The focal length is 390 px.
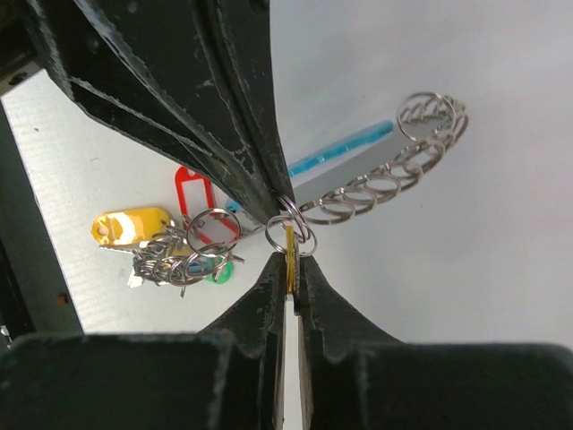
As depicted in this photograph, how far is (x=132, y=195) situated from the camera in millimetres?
257

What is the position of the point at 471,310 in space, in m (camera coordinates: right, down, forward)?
(0.159, 0.082, 0.325)

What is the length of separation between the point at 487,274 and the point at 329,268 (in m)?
0.145

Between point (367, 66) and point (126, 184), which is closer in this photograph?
point (126, 184)

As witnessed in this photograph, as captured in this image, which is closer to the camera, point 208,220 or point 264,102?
point 264,102

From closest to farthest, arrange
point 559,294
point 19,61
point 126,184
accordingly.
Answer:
1. point 19,61
2. point 126,184
3. point 559,294

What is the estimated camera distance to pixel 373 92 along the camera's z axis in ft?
0.938

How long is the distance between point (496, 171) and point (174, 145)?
28.0cm

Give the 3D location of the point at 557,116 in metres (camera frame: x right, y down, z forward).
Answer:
(0.235, -0.086, 0.324)

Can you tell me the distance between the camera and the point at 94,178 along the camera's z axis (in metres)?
0.251

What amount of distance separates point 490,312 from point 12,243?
37.1cm

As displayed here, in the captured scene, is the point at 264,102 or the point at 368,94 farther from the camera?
the point at 368,94

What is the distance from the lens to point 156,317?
0.882 ft

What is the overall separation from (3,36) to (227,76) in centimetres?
6.3

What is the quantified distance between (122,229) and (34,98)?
0.311ft

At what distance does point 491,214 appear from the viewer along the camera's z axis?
1.050 feet

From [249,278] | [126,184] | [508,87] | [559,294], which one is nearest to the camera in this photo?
[126,184]

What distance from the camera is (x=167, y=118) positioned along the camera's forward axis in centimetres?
11.9

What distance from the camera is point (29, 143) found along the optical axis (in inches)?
9.45

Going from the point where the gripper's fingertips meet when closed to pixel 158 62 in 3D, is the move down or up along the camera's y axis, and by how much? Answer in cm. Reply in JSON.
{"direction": "up", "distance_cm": 5.0}

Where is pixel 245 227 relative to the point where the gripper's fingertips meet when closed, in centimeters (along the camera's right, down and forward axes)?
(-3.1, -0.8, 12.6)

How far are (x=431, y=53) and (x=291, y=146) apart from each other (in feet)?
0.438

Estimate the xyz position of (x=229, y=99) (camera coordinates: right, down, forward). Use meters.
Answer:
(-0.015, -0.031, 0.104)

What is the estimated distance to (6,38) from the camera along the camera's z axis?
106 mm

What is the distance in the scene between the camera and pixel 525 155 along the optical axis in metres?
0.322

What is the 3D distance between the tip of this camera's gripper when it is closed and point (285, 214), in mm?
18

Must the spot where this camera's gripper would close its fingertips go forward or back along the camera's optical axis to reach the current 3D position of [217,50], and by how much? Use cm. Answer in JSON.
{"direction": "back", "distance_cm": 5.5}
